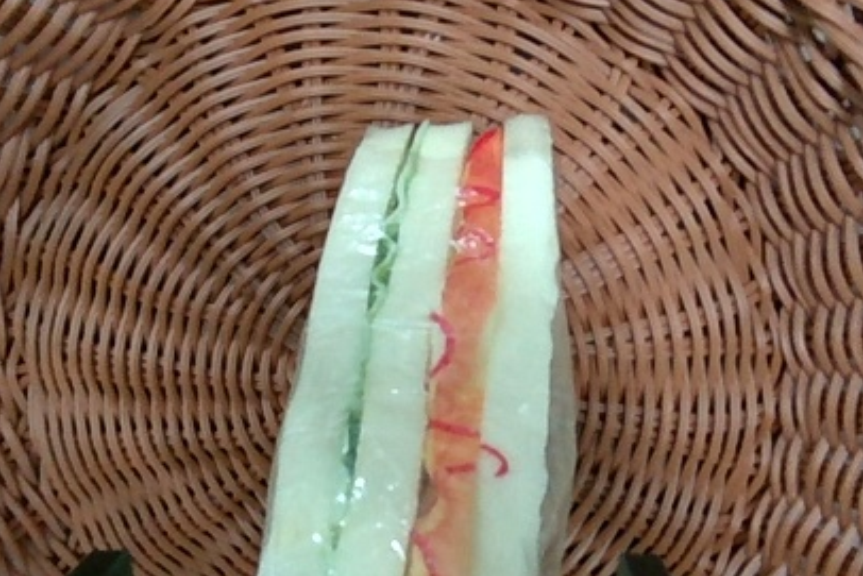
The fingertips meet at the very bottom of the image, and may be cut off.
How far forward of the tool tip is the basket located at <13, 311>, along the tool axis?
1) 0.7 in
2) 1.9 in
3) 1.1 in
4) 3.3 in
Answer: 4) 3.3 in
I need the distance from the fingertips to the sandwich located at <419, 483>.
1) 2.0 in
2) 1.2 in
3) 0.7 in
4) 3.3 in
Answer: 2) 1.2 in
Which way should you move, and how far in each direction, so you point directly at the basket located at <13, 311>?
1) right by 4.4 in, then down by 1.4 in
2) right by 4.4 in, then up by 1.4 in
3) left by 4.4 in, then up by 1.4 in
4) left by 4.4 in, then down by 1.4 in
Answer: 3) left by 4.4 in, then up by 1.4 in
